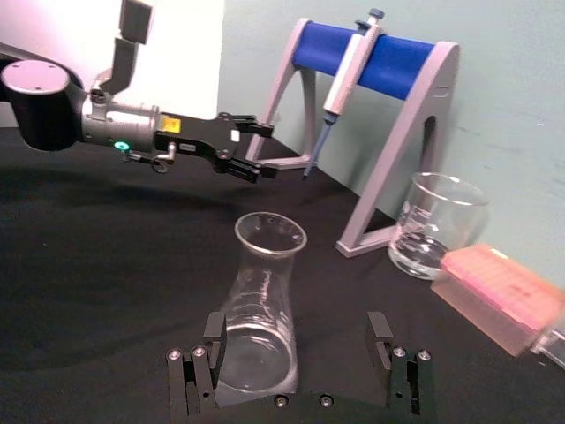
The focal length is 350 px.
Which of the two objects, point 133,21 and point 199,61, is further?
point 199,61

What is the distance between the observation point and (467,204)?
389 millimetres

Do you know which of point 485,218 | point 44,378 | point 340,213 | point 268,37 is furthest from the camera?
point 268,37

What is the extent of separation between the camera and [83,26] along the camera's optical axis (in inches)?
34.76

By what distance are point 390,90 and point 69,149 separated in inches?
21.78

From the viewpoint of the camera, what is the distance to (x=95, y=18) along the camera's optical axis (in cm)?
88.5

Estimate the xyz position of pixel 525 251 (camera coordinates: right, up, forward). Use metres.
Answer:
(0.302, -0.048, 0.423)

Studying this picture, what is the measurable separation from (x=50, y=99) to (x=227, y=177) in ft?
1.020

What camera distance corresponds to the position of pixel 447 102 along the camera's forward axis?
416 millimetres

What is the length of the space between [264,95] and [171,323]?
0.697 meters

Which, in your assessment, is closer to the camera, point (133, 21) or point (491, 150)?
point (133, 21)

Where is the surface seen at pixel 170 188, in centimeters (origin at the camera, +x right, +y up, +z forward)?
(-17.4, 3.8, 55.4)

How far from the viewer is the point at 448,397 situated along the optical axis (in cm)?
30.3

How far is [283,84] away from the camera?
60.4 cm

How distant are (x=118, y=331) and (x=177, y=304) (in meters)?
0.058

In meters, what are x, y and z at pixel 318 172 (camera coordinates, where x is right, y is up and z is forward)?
(0.078, 0.081, 0.715)

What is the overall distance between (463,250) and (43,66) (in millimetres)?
519

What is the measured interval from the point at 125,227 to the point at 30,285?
0.129 m

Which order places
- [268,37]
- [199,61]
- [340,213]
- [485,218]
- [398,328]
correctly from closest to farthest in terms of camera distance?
[398,328]
[485,218]
[340,213]
[268,37]
[199,61]

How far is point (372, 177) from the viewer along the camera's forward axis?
0.440 meters

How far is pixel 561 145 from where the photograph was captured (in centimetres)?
37.9

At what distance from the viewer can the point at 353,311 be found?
0.377 metres

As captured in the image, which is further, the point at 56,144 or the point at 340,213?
the point at 340,213
